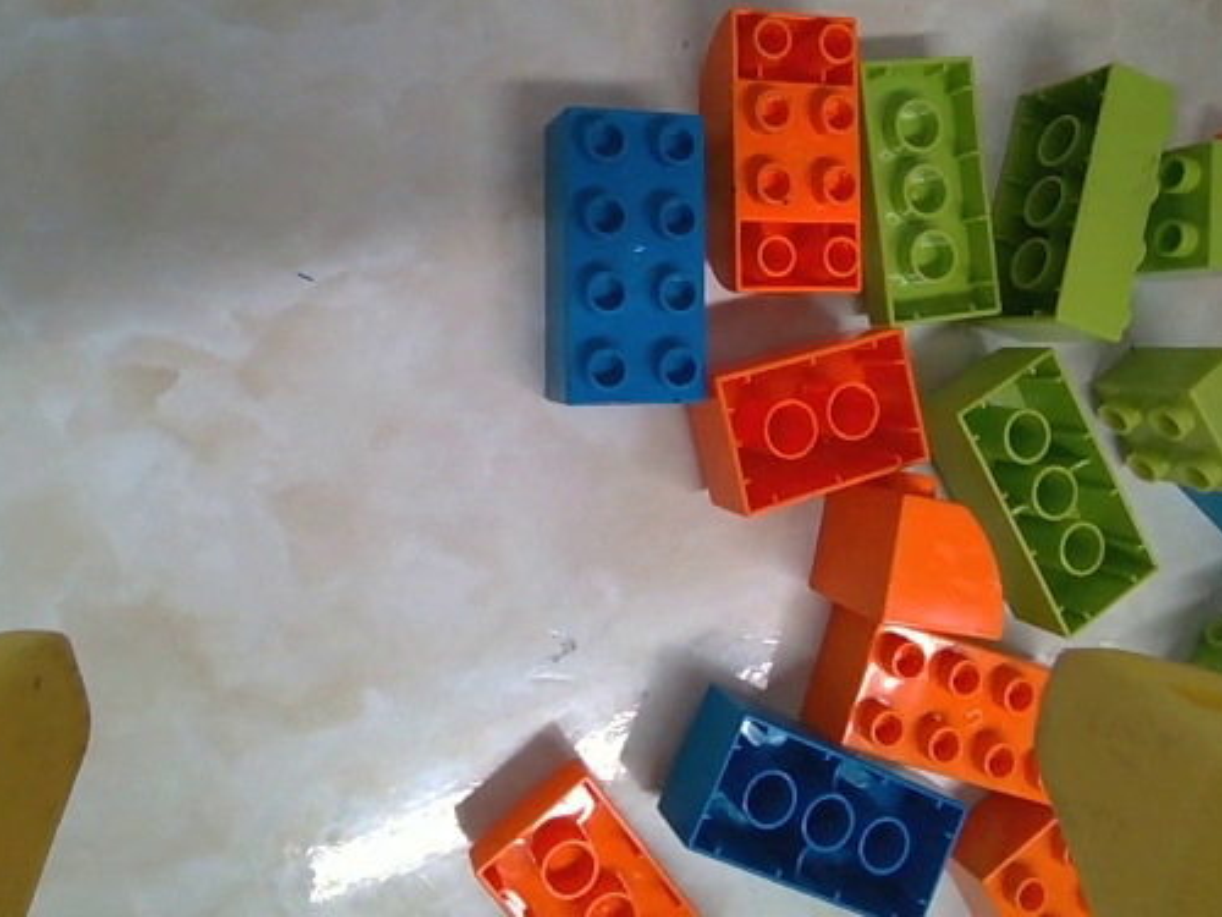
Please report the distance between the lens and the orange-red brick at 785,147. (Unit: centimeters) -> 21.6 cm
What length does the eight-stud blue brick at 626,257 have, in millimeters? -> 62 mm
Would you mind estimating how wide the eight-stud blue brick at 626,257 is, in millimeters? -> 35 mm
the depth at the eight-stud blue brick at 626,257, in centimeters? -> 20.6 cm
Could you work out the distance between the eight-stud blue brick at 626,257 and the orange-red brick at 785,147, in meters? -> 0.046 m
